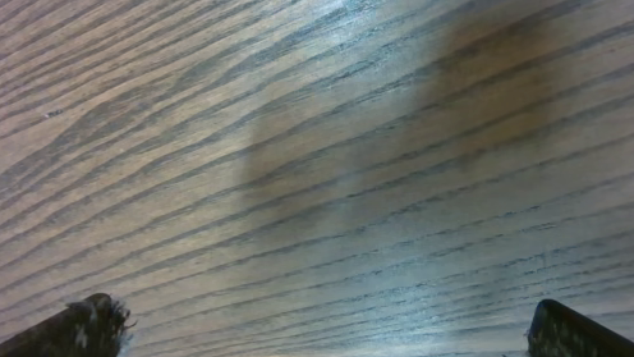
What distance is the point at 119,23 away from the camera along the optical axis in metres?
0.143

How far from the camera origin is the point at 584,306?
0.137m

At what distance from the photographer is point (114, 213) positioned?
17.3cm

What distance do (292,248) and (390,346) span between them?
0.179 feet

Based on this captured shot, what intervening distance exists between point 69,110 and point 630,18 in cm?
18.8

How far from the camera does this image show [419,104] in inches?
5.01

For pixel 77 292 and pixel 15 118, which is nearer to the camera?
pixel 15 118

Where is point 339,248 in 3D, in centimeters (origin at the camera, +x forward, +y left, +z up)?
(15.2, -0.8, -2.6)

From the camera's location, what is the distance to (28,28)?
15.3 centimetres

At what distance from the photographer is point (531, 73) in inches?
4.58

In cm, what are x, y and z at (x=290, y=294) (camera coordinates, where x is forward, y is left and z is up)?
(16.5, 1.0, -4.6)

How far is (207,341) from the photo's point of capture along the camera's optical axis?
18.5 cm

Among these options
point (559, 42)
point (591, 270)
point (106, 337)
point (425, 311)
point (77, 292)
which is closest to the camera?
point (106, 337)

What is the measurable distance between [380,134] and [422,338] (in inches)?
3.17

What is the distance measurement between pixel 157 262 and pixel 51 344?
0.105 meters

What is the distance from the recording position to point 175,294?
0.592ft

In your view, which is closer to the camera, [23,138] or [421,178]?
[421,178]

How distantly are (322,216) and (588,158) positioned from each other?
0.284ft

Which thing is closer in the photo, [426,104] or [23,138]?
[426,104]

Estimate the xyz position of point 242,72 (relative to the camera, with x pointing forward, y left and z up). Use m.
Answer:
(0.138, 0.025, 0.035)

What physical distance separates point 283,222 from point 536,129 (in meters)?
0.090

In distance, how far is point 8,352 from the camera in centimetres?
6.9

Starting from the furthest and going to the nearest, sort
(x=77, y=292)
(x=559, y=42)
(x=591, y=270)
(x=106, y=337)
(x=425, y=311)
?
(x=77, y=292) → (x=425, y=311) → (x=591, y=270) → (x=559, y=42) → (x=106, y=337)
